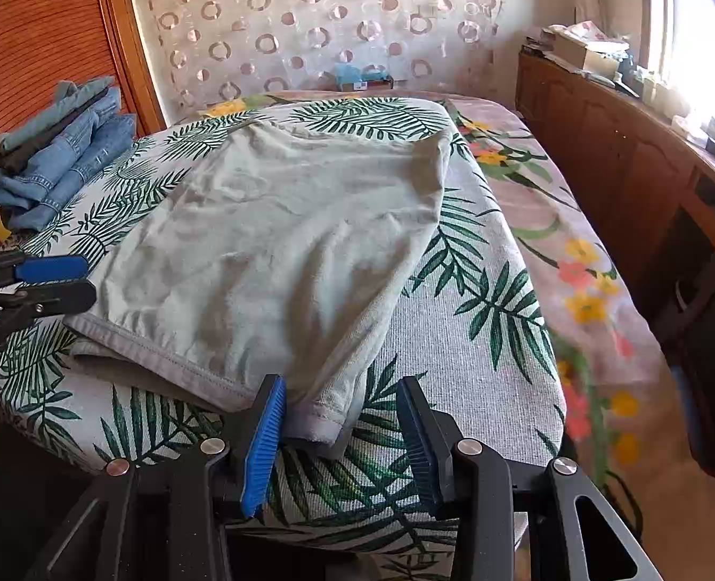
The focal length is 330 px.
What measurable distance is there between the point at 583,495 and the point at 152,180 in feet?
1.350

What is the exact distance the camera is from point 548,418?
118mm

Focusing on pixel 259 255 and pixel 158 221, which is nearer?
pixel 259 255

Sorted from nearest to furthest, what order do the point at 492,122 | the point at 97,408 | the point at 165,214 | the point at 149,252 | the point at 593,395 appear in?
1. the point at 97,408
2. the point at 149,252
3. the point at 165,214
4. the point at 593,395
5. the point at 492,122

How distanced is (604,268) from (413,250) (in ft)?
1.960

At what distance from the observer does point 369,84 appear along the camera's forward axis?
1.655 m

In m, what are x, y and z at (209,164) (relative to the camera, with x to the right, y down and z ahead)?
(-0.128, -0.112, 0.253)

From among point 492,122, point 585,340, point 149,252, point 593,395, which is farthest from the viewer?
point 492,122

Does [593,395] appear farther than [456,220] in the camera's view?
Yes

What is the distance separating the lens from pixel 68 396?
0.432 feet

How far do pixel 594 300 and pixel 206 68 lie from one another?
2.390m

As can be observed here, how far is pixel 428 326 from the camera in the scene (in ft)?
0.507

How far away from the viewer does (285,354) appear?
136mm

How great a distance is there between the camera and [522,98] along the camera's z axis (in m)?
1.649

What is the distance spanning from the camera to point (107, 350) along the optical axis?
137mm

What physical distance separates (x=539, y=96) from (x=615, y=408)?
5.980ft

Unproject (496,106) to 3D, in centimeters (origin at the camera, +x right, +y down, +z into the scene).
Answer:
(60.3, -79.3, 117.2)

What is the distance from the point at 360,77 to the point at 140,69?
1.517m

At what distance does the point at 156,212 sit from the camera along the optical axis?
0.213m

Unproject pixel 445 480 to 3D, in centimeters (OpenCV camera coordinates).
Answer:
(2.2, 4.5, 6.8)

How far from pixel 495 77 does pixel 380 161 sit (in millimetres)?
2065

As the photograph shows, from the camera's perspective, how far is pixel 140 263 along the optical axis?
0.175m
